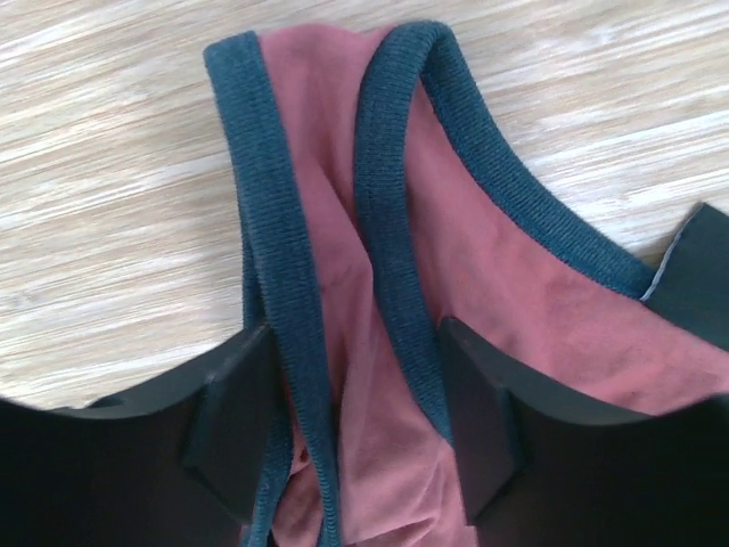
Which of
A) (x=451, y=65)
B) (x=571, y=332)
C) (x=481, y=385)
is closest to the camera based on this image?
(x=481, y=385)

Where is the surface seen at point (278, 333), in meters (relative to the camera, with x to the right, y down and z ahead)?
(-0.025, 0.017, 0.128)

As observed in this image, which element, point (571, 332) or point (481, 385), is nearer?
point (481, 385)

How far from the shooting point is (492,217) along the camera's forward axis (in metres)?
0.144

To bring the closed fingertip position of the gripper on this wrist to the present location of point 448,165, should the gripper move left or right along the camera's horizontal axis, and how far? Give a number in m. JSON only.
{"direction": "right", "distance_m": 0.028}

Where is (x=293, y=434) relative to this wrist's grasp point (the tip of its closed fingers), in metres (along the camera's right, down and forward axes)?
(-0.022, 0.038, 0.004)

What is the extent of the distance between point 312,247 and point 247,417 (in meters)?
0.053

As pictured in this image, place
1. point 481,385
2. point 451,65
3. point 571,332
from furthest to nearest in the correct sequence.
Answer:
point 571,332, point 451,65, point 481,385

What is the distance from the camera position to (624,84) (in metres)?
0.134

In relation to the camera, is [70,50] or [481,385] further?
[70,50]

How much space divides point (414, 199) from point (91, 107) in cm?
11.3

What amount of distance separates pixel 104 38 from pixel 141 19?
0.014 metres

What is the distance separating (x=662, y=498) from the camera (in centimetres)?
4.3

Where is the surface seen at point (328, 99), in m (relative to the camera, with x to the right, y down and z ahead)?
(-0.011, -0.050, 0.129)

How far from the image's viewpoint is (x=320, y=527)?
15.2cm

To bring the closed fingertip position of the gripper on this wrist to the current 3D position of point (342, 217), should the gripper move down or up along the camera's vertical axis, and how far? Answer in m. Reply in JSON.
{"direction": "up", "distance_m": 0.035}

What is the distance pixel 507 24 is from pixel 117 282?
157mm

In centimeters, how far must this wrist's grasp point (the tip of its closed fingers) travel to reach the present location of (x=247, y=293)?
3.9

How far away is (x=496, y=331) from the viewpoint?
0.474 ft

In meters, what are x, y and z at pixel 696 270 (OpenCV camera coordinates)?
(0.106, -0.001, 0.142)

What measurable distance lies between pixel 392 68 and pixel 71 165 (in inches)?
4.54

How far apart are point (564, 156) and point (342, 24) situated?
0.081m

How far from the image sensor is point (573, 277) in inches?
5.80

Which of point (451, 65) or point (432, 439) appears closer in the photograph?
point (451, 65)

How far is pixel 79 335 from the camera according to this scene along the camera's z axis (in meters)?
0.167

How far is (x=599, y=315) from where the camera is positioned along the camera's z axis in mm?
149

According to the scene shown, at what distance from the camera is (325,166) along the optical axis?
5.32 inches
